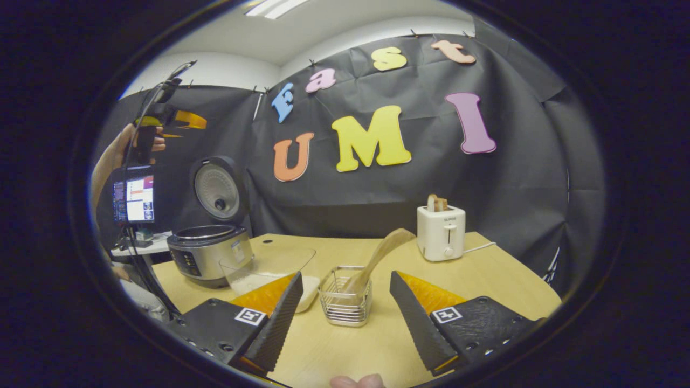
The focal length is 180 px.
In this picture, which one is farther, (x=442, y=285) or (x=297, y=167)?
(x=297, y=167)

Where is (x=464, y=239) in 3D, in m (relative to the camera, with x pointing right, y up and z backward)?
(0.360, -0.099, -0.430)

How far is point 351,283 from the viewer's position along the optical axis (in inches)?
10.34

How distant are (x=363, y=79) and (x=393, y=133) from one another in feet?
1.479

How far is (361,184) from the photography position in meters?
0.761

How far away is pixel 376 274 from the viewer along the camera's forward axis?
44.7cm

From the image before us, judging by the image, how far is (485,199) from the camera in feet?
1.716

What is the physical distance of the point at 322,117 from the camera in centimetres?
86.3

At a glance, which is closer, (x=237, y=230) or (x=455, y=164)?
(x=237, y=230)

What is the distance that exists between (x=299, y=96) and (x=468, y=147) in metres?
1.090

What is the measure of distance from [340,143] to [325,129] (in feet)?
0.512

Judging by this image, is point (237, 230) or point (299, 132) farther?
point (299, 132)

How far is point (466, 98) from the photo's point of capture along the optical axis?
457 mm

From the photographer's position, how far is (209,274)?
0.326 m

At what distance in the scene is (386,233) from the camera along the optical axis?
0.740 meters

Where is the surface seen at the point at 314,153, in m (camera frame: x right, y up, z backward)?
(-0.153, 0.340, -0.894)

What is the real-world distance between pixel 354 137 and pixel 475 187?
58.1cm

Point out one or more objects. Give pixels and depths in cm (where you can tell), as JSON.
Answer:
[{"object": "wire chopstick holder", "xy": [344, 298]}, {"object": "rice cooker", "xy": [207, 250], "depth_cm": 31.9}, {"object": "tabletop", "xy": [485, 281]}, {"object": "toaster", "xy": [442, 231], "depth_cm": 43.4}, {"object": "clear rice container", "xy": [269, 272]}]
